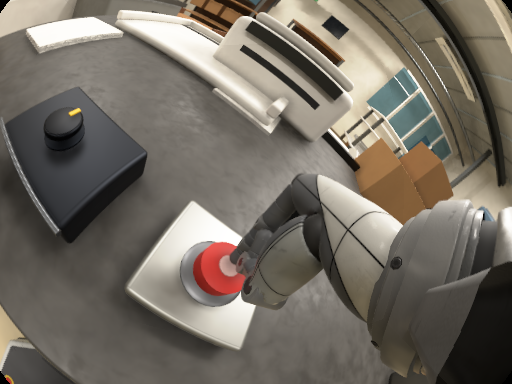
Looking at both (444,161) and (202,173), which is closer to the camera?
(202,173)

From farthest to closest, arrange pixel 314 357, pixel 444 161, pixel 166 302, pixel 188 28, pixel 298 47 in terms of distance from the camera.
pixel 444 161 > pixel 188 28 > pixel 298 47 > pixel 314 357 > pixel 166 302

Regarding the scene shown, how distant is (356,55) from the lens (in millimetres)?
4038

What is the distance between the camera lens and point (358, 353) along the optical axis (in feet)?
0.97

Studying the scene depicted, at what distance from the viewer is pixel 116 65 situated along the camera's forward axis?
340mm

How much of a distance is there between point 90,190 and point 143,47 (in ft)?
2.22

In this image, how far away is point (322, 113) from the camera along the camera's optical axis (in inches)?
26.26

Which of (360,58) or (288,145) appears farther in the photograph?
(360,58)

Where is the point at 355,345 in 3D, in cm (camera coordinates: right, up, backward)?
(24.4, -37.7, -30.6)

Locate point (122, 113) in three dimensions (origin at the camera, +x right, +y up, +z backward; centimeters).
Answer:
(-26.7, 15.7, -28.8)

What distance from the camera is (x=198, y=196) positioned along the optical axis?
0.30 metres

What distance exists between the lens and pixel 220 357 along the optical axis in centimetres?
17.6

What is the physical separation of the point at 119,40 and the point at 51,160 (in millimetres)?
669

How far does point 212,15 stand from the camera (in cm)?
290.4

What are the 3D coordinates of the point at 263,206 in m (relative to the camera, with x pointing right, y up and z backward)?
(0.016, -0.030, -0.389)

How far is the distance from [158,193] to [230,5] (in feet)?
15.81

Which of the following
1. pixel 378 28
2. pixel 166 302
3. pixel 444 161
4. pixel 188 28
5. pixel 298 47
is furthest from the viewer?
pixel 444 161

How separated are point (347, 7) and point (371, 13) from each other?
1180 millimetres

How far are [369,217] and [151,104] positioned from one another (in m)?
0.45

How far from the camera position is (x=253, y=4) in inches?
100.33

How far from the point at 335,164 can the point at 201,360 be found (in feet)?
3.04

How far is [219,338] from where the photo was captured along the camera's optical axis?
0.16m

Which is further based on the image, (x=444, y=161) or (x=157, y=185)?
(x=444, y=161)
